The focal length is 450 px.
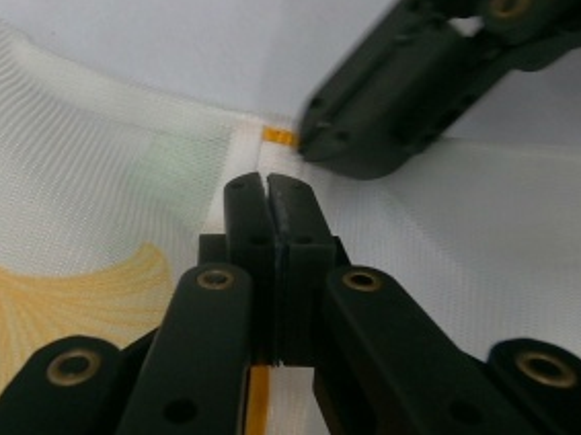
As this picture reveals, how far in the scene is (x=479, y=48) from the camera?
8.8 centimetres

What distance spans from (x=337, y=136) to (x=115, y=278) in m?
0.06

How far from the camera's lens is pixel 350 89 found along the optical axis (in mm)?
95

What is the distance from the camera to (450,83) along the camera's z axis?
0.09 meters

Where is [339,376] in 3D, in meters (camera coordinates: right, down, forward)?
(0.007, 0.025, 0.070)

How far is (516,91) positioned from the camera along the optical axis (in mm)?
145

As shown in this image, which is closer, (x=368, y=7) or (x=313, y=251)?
(x=313, y=251)

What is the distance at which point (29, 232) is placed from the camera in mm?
106

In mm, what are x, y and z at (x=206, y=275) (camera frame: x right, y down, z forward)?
(-14, 10, 72)

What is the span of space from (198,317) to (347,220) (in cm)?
6.0

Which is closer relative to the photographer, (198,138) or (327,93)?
(327,93)

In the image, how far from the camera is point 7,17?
127mm

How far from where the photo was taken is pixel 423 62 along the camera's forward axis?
0.289 feet

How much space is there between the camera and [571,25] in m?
0.08

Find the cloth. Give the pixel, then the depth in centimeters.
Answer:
[7, 183], 10.9 centimeters

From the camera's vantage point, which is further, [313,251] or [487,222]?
[487,222]

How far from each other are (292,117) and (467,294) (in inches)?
2.55

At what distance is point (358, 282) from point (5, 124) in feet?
0.35
